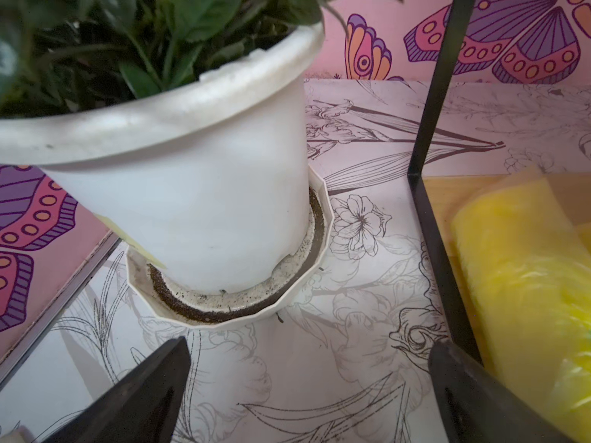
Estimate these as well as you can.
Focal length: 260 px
What's the forward offset of the yellow roll at pixel x=543, y=282 from the fingertips along the tool axis? In centimetres, please. Answer: In the gripper's forward direction, the gap from the tips to the yellow roll at pixel x=543, y=282 measures 2.7 cm.
Euclidean distance, fingertips → the potted plant at pixel x=179, y=183? In centimetres, please. Answer: Measured from the fingertips, the potted plant at pixel x=179, y=183 is 7.6 cm away.
I need to line up with the yellow roll at pixel x=543, y=282. How far sideways? In centimetres, please. Answer: With respect to the gripper tips, the lateral displacement of the yellow roll at pixel x=543, y=282 is 10.5 cm right.
Tell me whether the yellow roll at pixel x=543, y=282 is above or below the gripper axis in the wrist view, and how far. In centimetres, please. Answer: In the gripper's frame, the yellow roll at pixel x=543, y=282 sits relative to its pointing line, up or down, at 0.8 cm up.
